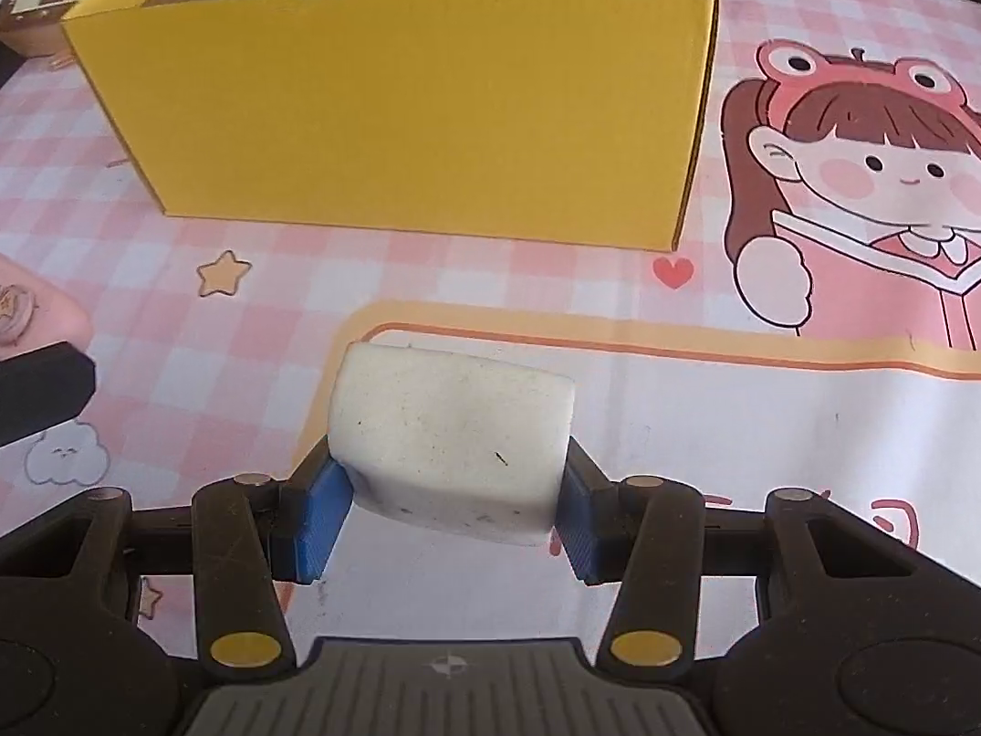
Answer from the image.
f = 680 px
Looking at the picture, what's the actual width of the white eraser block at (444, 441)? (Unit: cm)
That'd be about 4.5 cm.

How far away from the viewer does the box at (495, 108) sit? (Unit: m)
The camera is 0.225 m from the box at (495, 108).

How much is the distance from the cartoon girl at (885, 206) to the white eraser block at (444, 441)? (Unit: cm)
Roughly 26.2 cm.

